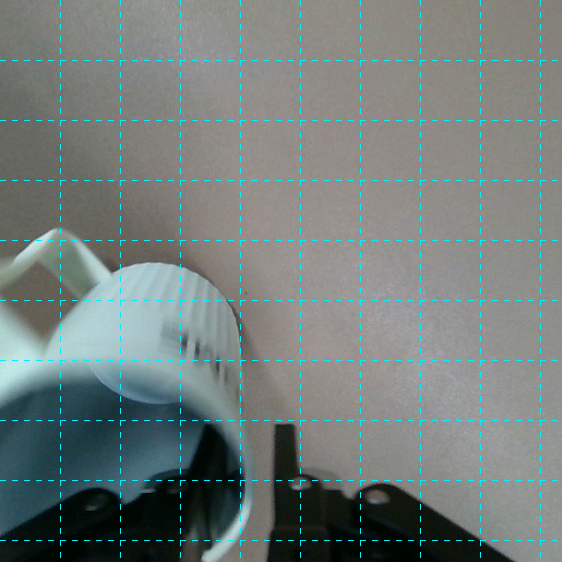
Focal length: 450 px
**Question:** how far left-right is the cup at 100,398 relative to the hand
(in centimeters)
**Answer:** 6.7 cm to the left

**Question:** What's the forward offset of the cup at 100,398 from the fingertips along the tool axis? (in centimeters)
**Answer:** 3.4 cm

